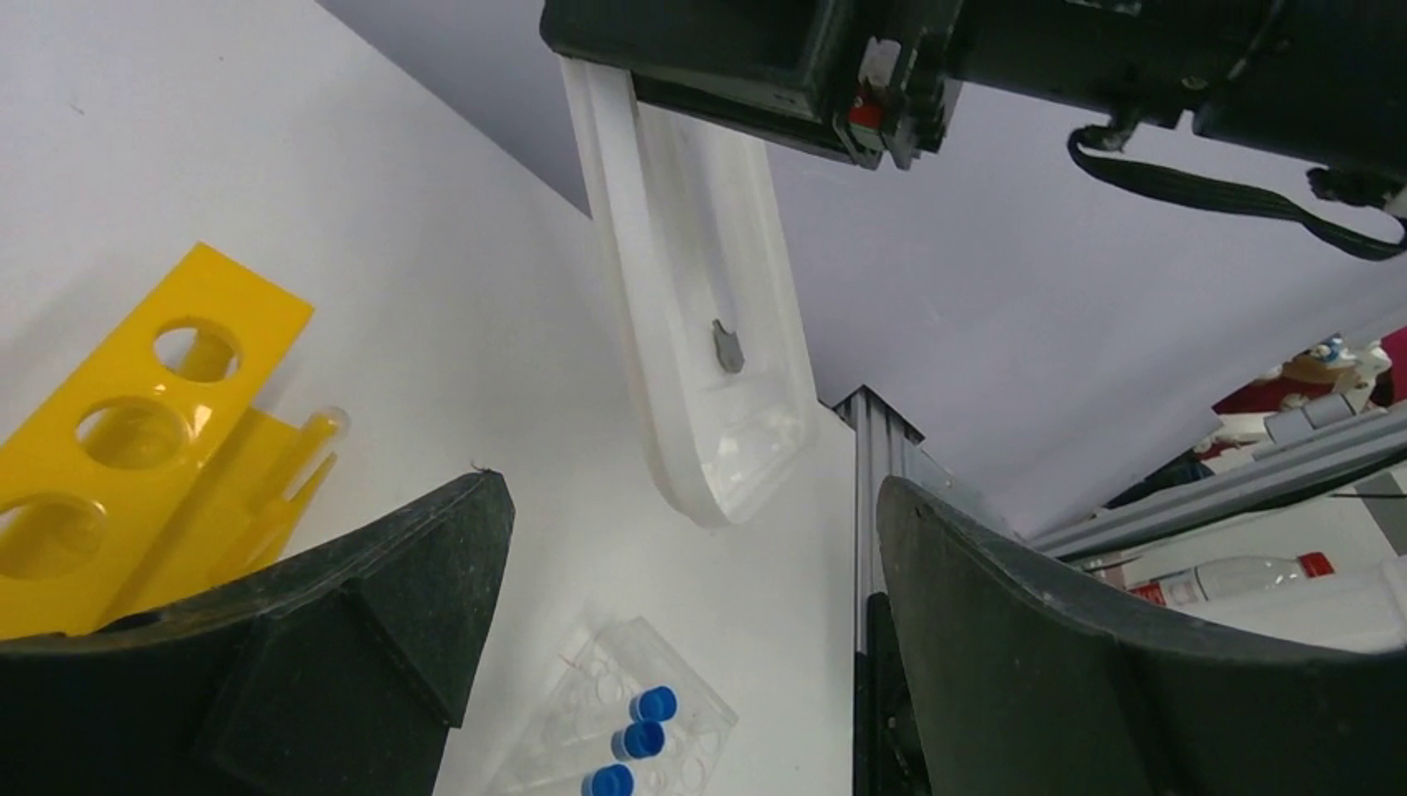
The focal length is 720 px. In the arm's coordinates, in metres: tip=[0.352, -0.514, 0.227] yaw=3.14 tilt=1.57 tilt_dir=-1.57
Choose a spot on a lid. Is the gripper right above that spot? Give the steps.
Lid: pixel (705, 332)
Where the gripper would land: (341, 710)
Error right in the picture ≈ 0.048 m
Error up in the picture ≈ 0.117 m
Picture right, in the arm's axes = (cos(yaw), sin(yaw)) = (cos(3.14), sin(3.14)) = (-1.000, 0.002)
Picture up, in the arm's axes = (-sin(yaw), cos(yaw)) = (-0.002, -1.000)
Move = error right × picture right + error up × picture up = 0.048 × (-1.000, 0.002) + 0.117 × (-0.002, -1.000) = (-0.048, -0.117) m
Target = tip + move = (0.352, -0.514) + (-0.048, -0.117) = (0.304, -0.631) m
Length of the move = √((-0.048)² + (-0.117)²) = 0.126 m
Lined up (within 0.02 m)? 0.126 ≥ 0.02, so no
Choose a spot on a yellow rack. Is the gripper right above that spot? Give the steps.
Yellow rack: pixel (133, 435)
Where the gripper would land: (341, 710)
Error right in the picture ≈ -0.098 m
Error up in the picture ≈ 0.034 m
Picture right, in the arm's axes = (cos(yaw), sin(yaw)) = (cos(3.14), sin(3.14)) = (-1.000, 0.002)
Picture up, in the arm's axes = (-sin(yaw), cos(yaw)) = (-0.002, -1.000)
Move = error right × picture right + error up × picture up = -0.098 × (-1.000, 0.002) + 0.034 × (-0.002, -1.000) = (0.098, -0.034) m
Target = tip + move = (0.352, -0.514) + (0.098, -0.034) = (0.450, -0.548) m
Length of the move = √(0.098² + (-0.034)²) = 0.104 m
Lined up (within 0.02 m)? 0.104 ≥ 0.02, so no
